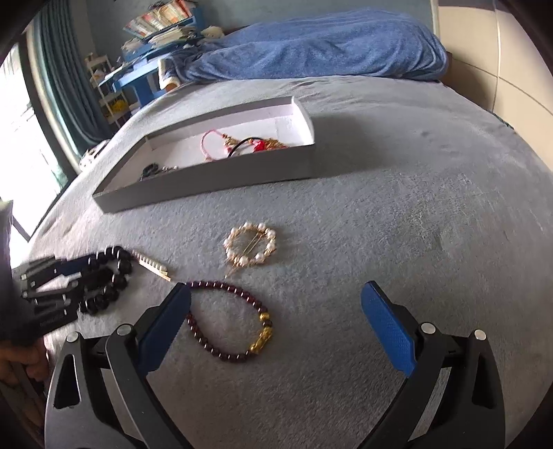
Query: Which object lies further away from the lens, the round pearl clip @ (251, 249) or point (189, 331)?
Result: the round pearl clip @ (251, 249)
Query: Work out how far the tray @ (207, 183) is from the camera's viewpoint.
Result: around 8.1 inches
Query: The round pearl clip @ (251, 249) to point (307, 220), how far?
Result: around 2.0 inches
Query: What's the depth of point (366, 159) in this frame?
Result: around 8.6 inches
